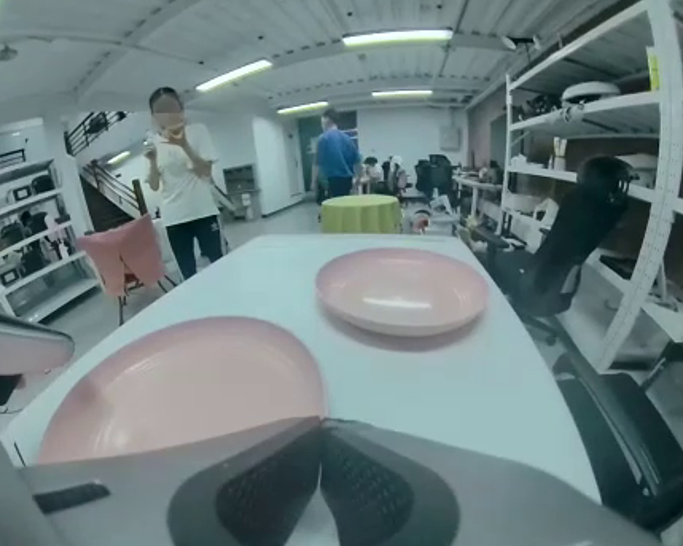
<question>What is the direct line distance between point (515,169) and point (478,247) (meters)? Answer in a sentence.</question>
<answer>In the real scene, point (515,169) and point (478,247) are separated by 0.9 m, point to point.</answer>
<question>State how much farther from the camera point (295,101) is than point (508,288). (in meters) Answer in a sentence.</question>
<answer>Seen from the camera, point (295,101) lies further off than point (508,288) by about 4.0 m.</answer>
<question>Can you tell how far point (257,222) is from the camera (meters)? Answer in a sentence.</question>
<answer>The estimated depth of point (257,222) from the camera is 5.4 m.</answer>
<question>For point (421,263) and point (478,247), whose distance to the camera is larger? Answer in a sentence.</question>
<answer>Out of point (421,263) and point (478,247), the one further from the camera is point (478,247).</answer>
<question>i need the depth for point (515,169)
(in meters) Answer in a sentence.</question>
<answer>The depth at point (515,169) is 2.1 m.</answer>
